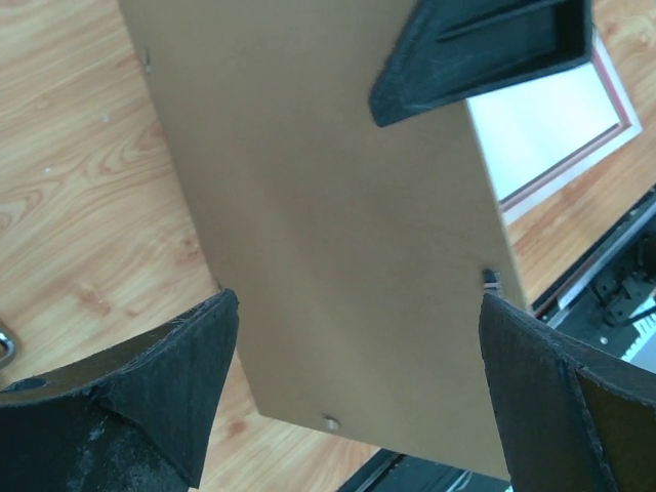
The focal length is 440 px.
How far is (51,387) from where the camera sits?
74 mm

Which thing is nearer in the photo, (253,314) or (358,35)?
(358,35)

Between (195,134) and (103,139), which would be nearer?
(195,134)

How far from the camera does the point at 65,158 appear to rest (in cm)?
39.3

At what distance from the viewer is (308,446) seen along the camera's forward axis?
0.433 m

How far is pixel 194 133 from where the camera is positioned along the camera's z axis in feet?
1.150

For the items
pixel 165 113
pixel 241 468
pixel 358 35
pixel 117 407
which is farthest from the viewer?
pixel 241 468

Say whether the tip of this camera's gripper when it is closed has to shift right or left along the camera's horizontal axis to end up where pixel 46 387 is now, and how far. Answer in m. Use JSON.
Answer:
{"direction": "left", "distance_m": 0.055}

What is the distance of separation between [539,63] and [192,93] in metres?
0.252

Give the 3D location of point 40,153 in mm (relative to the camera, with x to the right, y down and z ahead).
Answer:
(-241, -78, 389)

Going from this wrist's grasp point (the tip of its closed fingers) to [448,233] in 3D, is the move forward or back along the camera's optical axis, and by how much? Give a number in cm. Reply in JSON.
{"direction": "forward", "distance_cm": 3.8}

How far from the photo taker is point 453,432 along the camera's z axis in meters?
0.226

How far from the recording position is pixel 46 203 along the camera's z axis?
15.28 inches

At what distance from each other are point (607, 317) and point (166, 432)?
1.888 feet

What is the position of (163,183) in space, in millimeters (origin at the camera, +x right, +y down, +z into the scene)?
(-147, -56, 410)

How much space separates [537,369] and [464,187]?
0.093 m

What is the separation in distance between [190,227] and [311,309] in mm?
177

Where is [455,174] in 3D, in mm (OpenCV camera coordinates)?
(52, -29, 175)

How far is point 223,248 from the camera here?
373mm

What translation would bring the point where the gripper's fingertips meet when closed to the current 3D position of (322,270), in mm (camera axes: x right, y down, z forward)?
(-13, -4, 117)

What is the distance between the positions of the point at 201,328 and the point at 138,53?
1.209ft

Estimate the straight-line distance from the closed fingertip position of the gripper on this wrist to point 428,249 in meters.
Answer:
0.063

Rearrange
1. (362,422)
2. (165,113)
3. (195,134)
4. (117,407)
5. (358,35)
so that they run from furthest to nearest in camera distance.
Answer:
1. (165,113)
2. (195,134)
3. (362,422)
4. (358,35)
5. (117,407)

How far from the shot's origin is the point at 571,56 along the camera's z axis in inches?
6.09

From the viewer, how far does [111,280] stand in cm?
39.7

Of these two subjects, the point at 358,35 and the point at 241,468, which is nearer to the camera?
the point at 358,35

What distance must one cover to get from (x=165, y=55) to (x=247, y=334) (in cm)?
23.4
